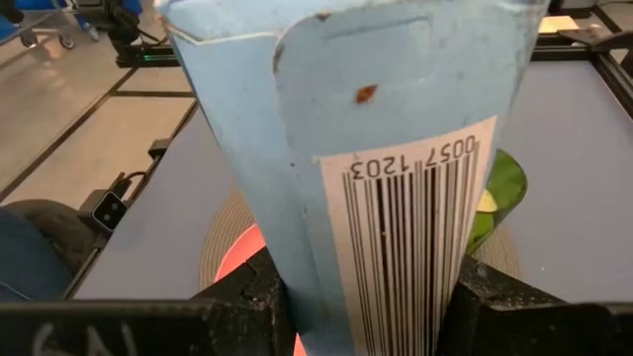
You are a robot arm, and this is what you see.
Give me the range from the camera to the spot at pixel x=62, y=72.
2.820 m
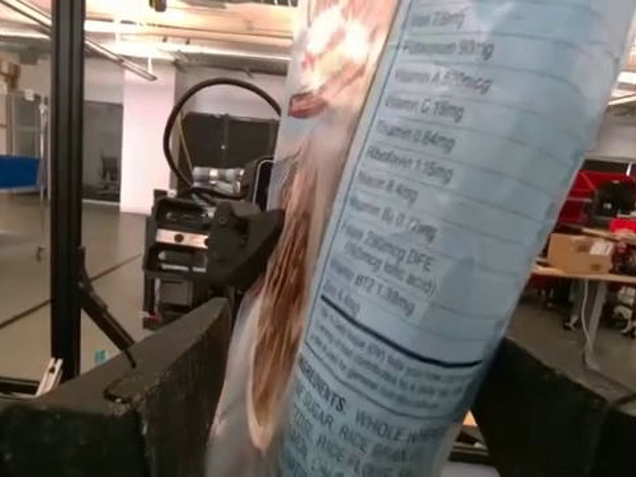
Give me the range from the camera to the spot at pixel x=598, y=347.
3.488 m
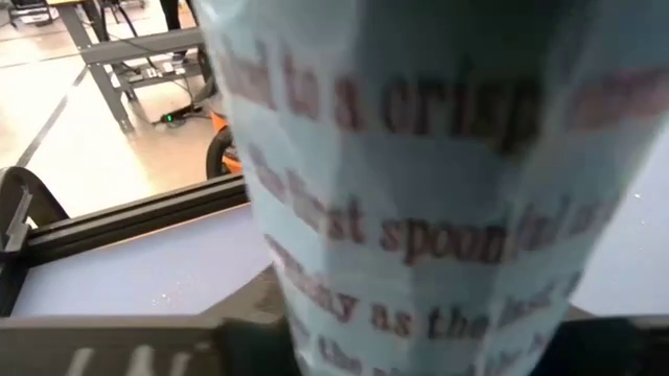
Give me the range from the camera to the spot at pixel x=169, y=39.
2.141 m
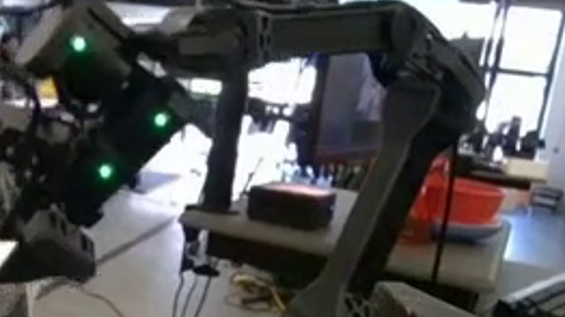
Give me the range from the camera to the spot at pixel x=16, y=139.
0.494 m
